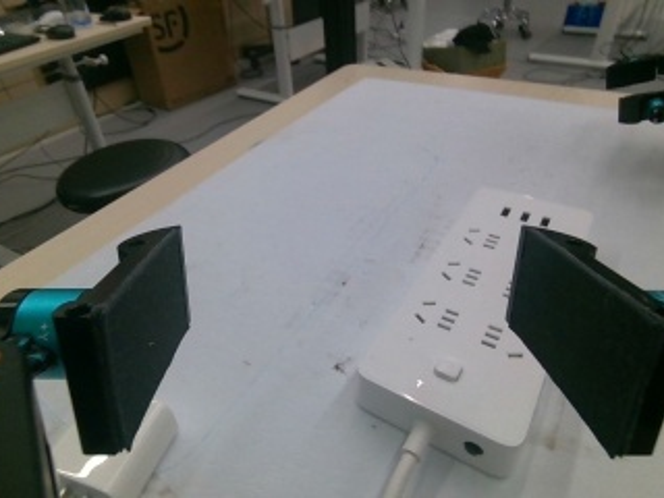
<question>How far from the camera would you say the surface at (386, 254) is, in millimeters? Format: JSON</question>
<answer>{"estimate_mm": 363}</answer>
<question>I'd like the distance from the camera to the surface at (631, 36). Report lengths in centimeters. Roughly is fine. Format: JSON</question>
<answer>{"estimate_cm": 290}</answer>
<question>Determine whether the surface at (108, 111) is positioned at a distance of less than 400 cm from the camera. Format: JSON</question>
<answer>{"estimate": true}</answer>
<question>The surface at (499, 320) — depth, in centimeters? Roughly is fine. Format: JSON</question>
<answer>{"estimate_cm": 26}</answer>
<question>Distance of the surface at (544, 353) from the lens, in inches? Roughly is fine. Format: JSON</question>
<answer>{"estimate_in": 4}</answer>
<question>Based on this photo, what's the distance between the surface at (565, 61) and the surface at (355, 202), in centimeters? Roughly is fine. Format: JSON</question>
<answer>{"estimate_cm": 282}</answer>
